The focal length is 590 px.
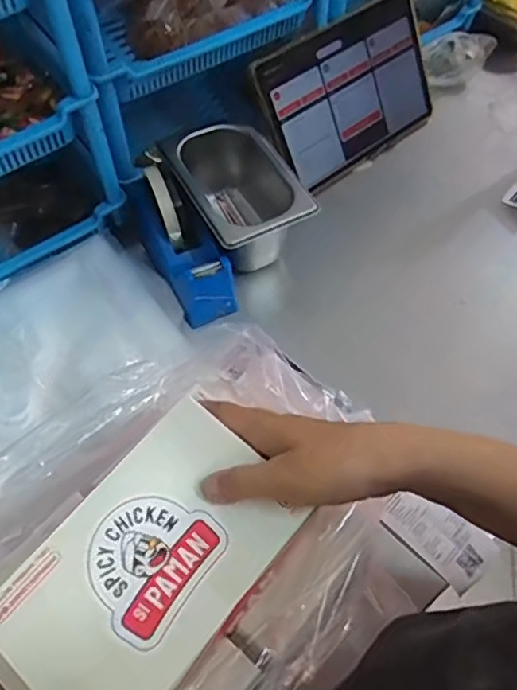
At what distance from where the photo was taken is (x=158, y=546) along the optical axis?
0.34 m

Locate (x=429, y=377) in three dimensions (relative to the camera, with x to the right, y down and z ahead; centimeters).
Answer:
(20.6, 3.9, 71.5)

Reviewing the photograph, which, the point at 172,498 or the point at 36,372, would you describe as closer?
the point at 172,498

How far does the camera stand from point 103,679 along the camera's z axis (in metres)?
0.31

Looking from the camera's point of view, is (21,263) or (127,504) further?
(21,263)

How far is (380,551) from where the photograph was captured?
526 millimetres

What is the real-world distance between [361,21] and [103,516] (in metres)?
0.63

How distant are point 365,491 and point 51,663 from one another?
7.46 inches

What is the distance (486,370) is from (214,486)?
1.473 feet

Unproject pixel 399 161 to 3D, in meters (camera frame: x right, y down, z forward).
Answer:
(0.187, -0.243, 0.781)

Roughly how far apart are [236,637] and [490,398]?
435mm

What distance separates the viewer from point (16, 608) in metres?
0.33

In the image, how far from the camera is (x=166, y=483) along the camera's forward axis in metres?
0.36

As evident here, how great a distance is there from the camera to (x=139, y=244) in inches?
27.45

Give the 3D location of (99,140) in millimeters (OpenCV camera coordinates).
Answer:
(-158, -203, 589)

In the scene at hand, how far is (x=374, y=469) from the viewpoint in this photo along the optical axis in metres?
0.32

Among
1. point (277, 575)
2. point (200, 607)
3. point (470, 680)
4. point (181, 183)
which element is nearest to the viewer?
point (470, 680)

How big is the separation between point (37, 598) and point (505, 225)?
2.083 ft

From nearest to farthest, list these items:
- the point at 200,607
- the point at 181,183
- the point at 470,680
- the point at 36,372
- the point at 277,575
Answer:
the point at 470,680, the point at 200,607, the point at 277,575, the point at 36,372, the point at 181,183

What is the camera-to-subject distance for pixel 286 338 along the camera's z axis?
731 millimetres

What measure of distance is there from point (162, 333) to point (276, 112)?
29.2cm

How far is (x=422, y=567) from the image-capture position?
51.0 cm

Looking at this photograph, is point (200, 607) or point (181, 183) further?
point (181, 183)
